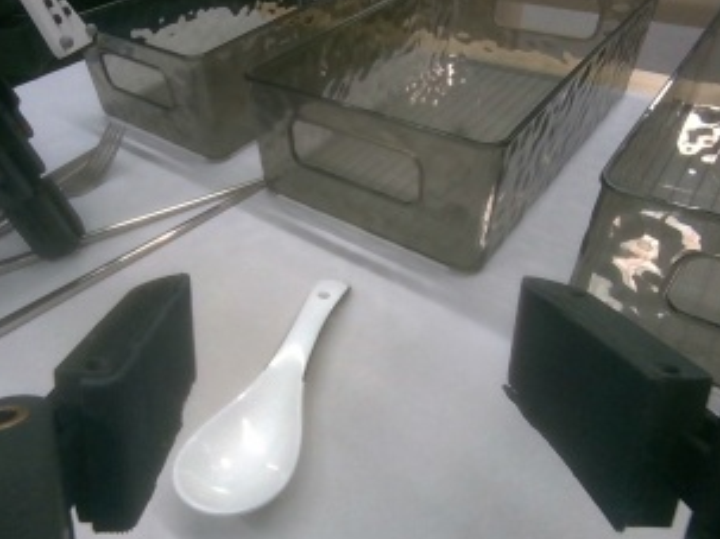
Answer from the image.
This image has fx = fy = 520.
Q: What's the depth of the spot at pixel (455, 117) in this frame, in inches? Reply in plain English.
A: 15.6 inches from the camera.
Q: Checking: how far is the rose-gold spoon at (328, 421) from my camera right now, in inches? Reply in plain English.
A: The camera can't see the rose-gold spoon from here.
